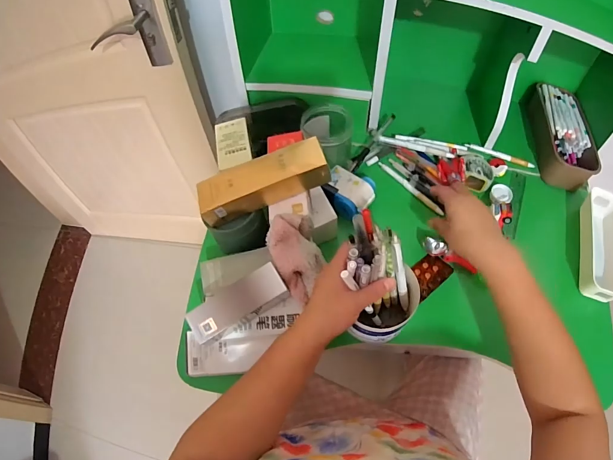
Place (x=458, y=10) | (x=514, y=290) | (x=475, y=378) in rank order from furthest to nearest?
1. (x=458, y=10)
2. (x=475, y=378)
3. (x=514, y=290)

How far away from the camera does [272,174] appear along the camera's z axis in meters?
0.466

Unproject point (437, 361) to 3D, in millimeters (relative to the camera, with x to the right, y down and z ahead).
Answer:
(251, 256, 651)

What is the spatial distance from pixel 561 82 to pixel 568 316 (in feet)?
1.704

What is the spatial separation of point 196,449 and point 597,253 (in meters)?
0.718

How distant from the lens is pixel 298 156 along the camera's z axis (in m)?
0.467

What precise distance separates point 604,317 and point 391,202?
42.4cm

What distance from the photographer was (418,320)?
1.682ft

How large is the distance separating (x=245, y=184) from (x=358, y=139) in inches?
11.38

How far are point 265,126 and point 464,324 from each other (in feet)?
2.278

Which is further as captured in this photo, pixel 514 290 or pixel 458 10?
pixel 458 10

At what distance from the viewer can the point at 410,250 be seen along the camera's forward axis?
1.828 ft

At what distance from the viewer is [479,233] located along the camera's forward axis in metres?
0.389

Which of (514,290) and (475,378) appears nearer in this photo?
(514,290)

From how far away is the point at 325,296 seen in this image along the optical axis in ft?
1.360

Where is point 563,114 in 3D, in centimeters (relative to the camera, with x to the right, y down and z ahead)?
(50.0, -25.1, 58.6)

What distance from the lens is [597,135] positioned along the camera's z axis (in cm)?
53.6

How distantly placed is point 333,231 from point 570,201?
46.4cm

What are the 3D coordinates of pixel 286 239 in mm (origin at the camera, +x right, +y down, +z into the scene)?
(-26, 12, 471)

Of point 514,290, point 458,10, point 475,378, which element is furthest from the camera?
point 458,10

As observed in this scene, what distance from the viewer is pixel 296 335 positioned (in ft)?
1.332

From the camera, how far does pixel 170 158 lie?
94.6 cm
